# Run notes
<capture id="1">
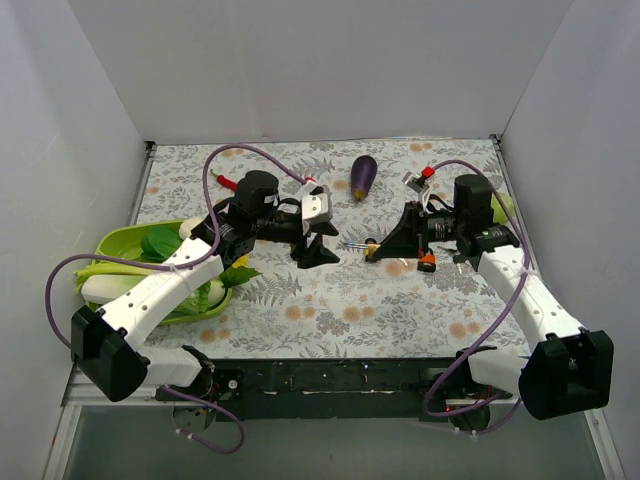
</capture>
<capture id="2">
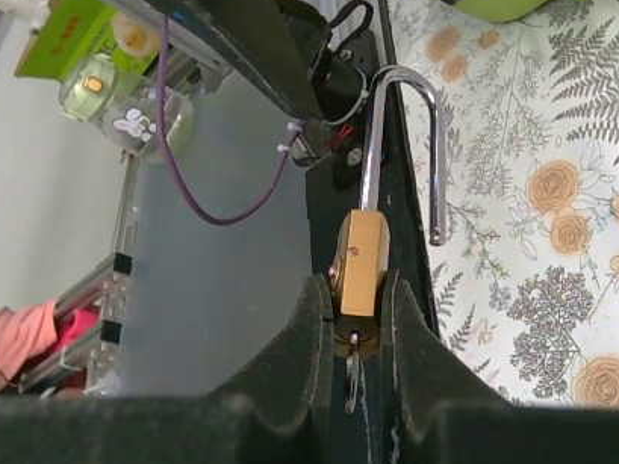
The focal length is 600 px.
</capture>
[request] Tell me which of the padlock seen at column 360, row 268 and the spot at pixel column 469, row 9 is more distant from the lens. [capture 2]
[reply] Of the padlock seen at column 360, row 268 and the spot at pixel column 469, row 9, the one sitting further away is the spot at pixel column 469, row 9.
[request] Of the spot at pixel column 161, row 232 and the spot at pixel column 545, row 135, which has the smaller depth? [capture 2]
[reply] In the comparison between the spot at pixel column 161, row 232 and the spot at pixel column 545, row 135, the closer to the camera is the spot at pixel column 545, row 135.
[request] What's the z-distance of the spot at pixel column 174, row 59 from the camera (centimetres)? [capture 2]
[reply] The scene depth at the spot at pixel column 174, row 59 is 105.6 centimeters.
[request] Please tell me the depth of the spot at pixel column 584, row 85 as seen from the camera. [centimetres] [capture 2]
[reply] Along the camera's viewing axis, the spot at pixel column 584, row 85 is 41.6 centimeters out.
